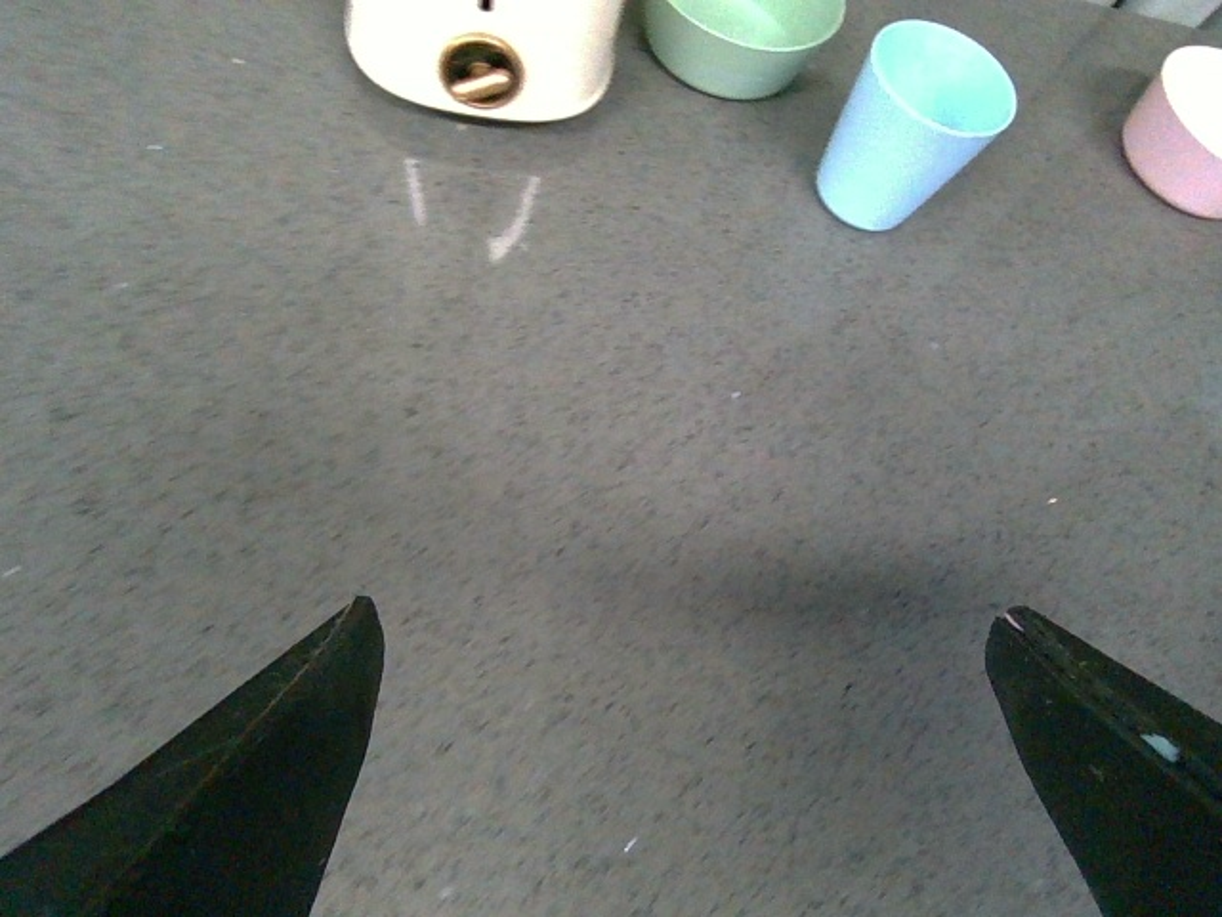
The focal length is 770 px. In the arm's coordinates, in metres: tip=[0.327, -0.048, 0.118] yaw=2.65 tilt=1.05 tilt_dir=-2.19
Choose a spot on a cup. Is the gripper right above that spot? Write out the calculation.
Cup: pixel (736, 48)
Where the gripper would land: (499, 792)
Error right in the picture ≈ 0.086 m
Error up in the picture ≈ 0.363 m
Picture right, in the arm's axes = (cos(yaw), sin(yaw)) = (cos(2.65), sin(2.65)) = (-0.882, 0.472)
Picture up, in the arm's axes = (-sin(yaw), cos(yaw)) = (-0.472, -0.882)
Move = error right × picture right + error up × picture up = 0.086 × (-0.882, 0.472) + 0.363 × (-0.472, -0.882) = (-0.247, -0.280) m
Target = tip + move = (0.327, -0.048) + (-0.247, -0.280) = (0.080, -0.328) m
Distance to move = √((-0.247)² + (-0.280)²) = 0.373 m
Lined up (within 0.02 m)? 0.373 ≥ 0.02, so no
